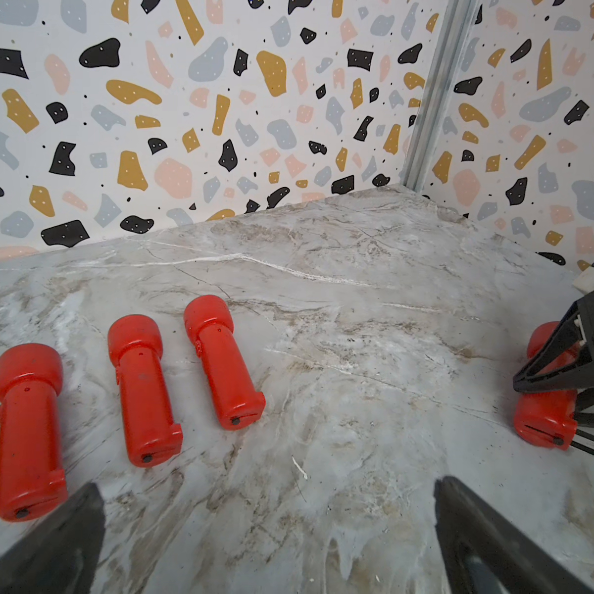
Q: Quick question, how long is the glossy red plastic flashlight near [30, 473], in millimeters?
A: Tip to tip, the glossy red plastic flashlight near [30, 473] measures about 121 millimetres.
